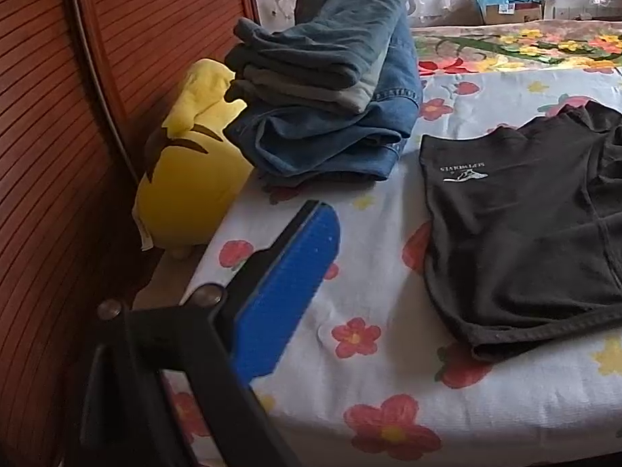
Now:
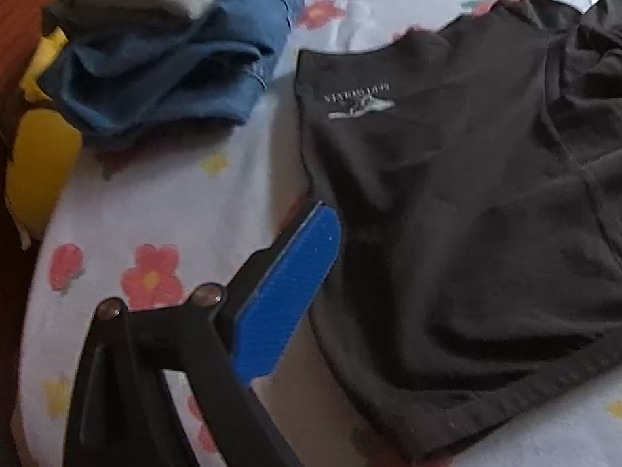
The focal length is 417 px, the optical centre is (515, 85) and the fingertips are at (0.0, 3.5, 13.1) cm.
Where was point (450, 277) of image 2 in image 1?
[513, 270]
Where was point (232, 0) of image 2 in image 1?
[384, 101]
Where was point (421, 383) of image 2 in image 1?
[485, 322]
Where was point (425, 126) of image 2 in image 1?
[506, 189]
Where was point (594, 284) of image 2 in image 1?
[595, 283]
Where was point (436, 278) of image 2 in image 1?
[505, 270]
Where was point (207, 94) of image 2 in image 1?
[362, 158]
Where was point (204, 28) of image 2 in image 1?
[365, 118]
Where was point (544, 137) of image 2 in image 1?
[581, 200]
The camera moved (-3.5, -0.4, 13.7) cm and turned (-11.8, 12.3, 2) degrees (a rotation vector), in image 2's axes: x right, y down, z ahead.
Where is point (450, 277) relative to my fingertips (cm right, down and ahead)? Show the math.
Match in image 1: (513, 270)
Lens distortion: large, but it has little effect on this depth
Without the rotation = (513, 270) rotated by (11.8, -12.3, -2) degrees = (430, 179)
Disparity in y = 179 - 277 = -98 px
Pixels from centre = 179 - 85 = 94 px
Depth = (focal length · move down - pixels from centre · move ahead) / disparity = (417 · (-0.4) - 94 · 13.7) / (-98) = (-166.8 - 1287.8) / (-98) = -1454.6 / (-98) = 14.8 cm
Right of the camera ≈ -2.5 cm
Down from the camera ≈ 7.4 cm
From the fingertips = (right, down, depth) - fingertips = (-2.5, 7.4, 14.8) - (0.0, 3.5, 13.1) = (-2.5, 3.9, 1.7) cm
Would the fingertips close on that exact spot? no
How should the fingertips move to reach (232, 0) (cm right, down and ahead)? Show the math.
Match in image 1: (384, 101)
Lens distortion: too large to triangulate
Estimated depth ≈ 19.3 cm
Right of the camera ≈ -16.0 cm
Down from the camera ≈ -4.8 cm
From the fingertips = (right, down, depth) - fingertips = (-16.0, -4.8, 19.3) - (0.0, 3.5, 13.1) = (-16.0, -8.3, 6.2) cm
Would the fingertips close on that exact spot? no
